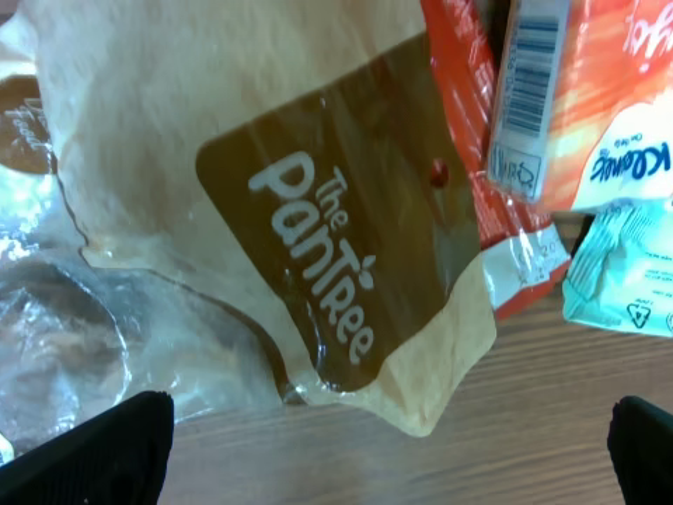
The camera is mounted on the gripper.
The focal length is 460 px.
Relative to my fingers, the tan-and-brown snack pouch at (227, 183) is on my left.
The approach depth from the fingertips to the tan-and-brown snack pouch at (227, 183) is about 21 millimeters.
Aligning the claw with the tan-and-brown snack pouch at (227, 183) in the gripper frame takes 35 millimeters to the left and 44 millimeters up.
